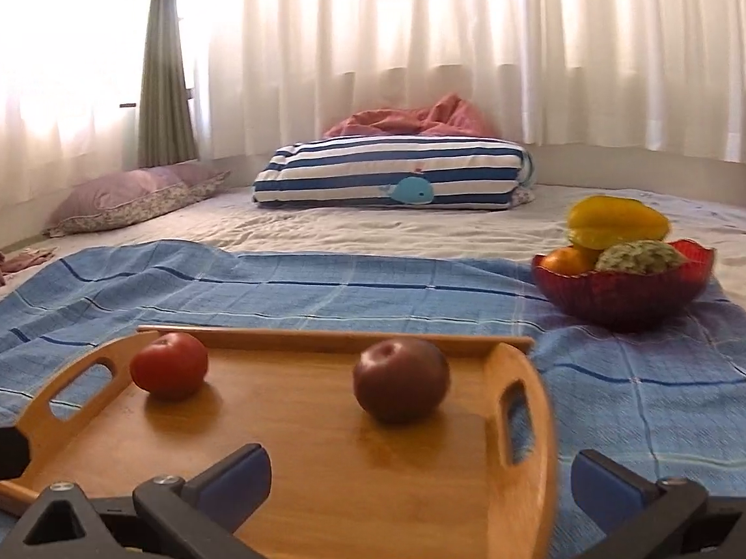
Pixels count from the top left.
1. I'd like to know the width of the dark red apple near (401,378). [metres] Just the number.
0.064
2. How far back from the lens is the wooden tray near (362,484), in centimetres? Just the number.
26.6
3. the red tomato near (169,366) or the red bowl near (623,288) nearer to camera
red tomato
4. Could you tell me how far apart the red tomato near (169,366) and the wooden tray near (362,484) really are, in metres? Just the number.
0.178
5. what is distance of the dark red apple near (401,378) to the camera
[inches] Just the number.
12.0
